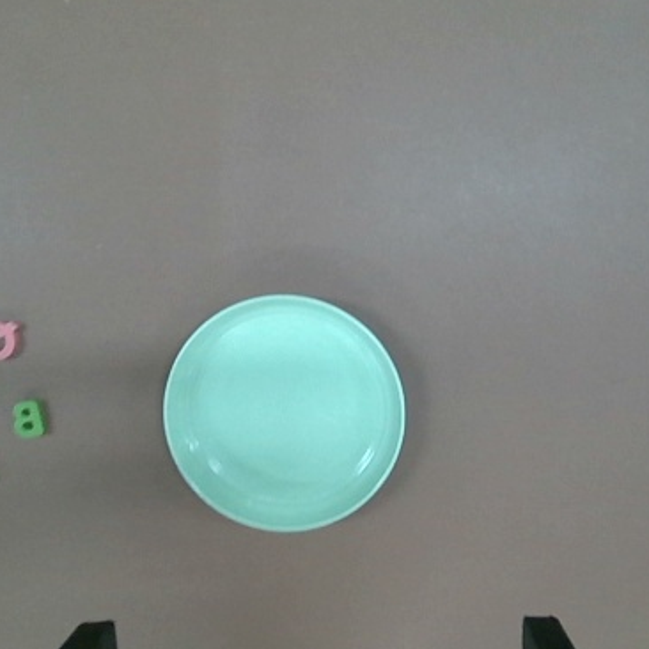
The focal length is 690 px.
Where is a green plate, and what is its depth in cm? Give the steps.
Pixel: (284, 399)
Edge pixels: (164, 413), (403, 413)
Size in pixels = 403 - 164 = 239 px
Actual size ≈ 19.6 cm
Depth = focal length · actual size / size in pixels = 690 · 19.6 / 239 = 56.6 cm
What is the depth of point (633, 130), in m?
0.545
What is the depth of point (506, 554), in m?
0.607
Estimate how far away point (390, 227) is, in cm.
56.1
